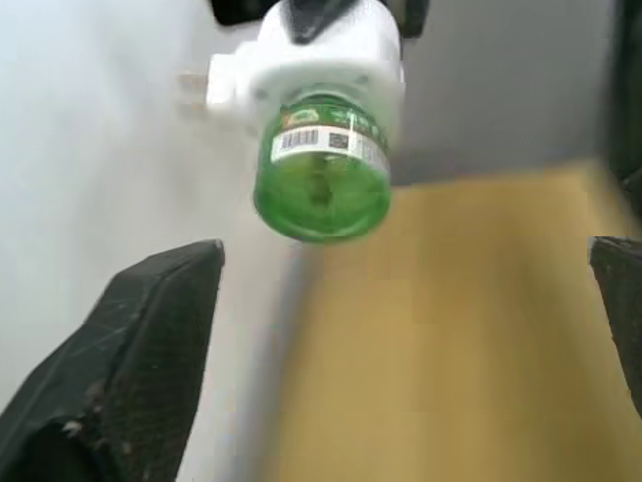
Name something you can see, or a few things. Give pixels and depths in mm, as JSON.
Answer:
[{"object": "bottle", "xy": [324, 168], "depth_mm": 142}]

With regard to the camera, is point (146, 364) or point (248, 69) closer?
point (146, 364)

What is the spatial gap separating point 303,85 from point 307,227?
0.131 feet

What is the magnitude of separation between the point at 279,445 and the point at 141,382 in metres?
0.36

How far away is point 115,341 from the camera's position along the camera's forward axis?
2.67 inches

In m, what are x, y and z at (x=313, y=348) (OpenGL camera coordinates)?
(-0.006, -0.091, -0.472)

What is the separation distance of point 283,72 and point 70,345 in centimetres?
10.7

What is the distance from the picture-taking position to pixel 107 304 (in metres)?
0.07

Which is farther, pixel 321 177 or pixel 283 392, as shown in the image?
pixel 283 392

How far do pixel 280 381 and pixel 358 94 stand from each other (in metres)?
0.34

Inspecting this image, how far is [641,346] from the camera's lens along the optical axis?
82 mm

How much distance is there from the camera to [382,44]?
0.524 ft

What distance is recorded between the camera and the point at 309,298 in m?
0.52

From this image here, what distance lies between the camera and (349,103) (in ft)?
0.49

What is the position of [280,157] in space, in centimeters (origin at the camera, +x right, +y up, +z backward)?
(-1.0, 2.2, -14.3)

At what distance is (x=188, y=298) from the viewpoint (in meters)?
0.08

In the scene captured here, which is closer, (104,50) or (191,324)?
(191,324)

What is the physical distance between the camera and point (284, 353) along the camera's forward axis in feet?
1.56
